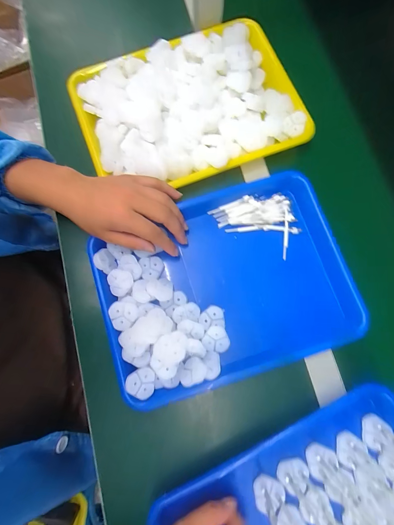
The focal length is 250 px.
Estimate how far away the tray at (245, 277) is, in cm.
35.2
